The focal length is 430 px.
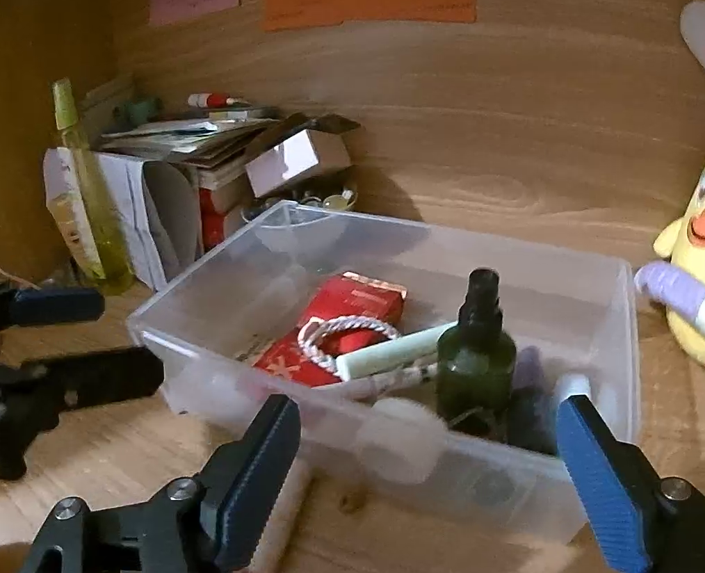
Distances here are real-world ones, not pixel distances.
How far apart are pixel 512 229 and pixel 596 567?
0.302m

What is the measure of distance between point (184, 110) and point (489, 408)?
466 mm

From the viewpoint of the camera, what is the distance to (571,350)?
27.3 centimetres

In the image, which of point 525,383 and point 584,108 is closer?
point 525,383

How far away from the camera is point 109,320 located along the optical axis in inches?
14.34

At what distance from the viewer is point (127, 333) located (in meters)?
0.345

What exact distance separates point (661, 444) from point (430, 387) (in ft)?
0.498

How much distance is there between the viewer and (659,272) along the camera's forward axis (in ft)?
0.732

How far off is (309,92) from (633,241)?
342 mm

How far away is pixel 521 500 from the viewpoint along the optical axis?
150 millimetres

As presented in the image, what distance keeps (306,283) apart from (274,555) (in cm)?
22.7

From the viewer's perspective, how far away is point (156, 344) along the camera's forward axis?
214mm

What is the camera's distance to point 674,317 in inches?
8.96

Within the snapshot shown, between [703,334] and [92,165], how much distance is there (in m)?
0.495

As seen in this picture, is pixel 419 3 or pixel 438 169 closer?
pixel 419 3

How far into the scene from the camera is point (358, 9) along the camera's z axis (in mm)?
329

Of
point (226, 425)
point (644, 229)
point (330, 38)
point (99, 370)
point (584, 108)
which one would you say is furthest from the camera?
point (330, 38)

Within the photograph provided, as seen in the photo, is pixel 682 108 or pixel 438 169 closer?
pixel 682 108

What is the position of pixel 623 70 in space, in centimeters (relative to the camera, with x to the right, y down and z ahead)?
(20.7, -17.6, 26.0)

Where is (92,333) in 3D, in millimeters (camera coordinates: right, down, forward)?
(-247, 41, 349)

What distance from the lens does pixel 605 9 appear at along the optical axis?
0.240 meters

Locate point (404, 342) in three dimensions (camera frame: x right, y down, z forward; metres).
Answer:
(0.032, 0.034, 0.258)

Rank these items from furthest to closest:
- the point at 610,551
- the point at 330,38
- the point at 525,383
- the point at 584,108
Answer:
the point at 330,38 → the point at 584,108 → the point at 525,383 → the point at 610,551
